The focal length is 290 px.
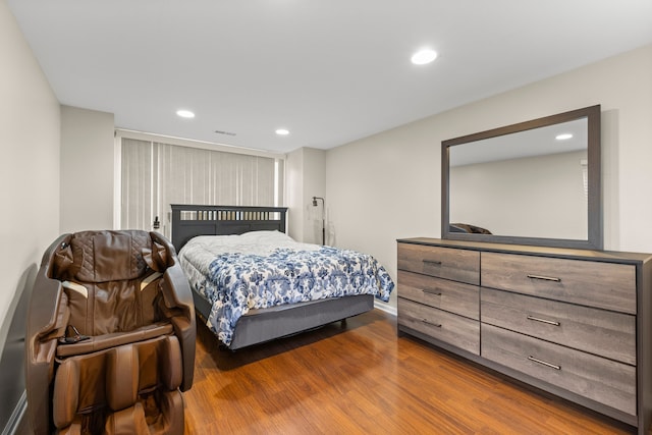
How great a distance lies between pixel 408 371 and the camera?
228 cm

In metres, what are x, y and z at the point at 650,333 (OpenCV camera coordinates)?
(1.89, 0.68, 1.69)

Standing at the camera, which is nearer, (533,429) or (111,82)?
(533,429)

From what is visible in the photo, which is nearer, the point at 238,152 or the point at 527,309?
the point at 527,309

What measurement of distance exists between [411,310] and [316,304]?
3.00ft

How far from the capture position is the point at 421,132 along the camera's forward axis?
3354mm

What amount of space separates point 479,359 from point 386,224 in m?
1.86

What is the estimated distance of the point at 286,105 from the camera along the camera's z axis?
2.98 m

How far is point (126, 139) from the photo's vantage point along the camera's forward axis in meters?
3.82

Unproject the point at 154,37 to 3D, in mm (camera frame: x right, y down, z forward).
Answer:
(-1087, -1142, 1843)

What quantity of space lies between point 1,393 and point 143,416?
77cm

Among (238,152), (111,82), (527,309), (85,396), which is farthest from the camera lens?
(238,152)

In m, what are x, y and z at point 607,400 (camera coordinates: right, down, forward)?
(1.62, 1.05, 1.67)

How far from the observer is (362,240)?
165 inches

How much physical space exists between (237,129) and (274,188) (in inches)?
58.9

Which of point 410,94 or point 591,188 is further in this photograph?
point 410,94

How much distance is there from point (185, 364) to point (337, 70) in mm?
2229

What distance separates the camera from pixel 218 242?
151 inches

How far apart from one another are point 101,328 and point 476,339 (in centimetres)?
270

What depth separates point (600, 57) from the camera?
206cm

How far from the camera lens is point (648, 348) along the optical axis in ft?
5.37

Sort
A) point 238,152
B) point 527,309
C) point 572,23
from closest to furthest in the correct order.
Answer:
point 572,23
point 527,309
point 238,152

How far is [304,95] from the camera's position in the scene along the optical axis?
2.73 m
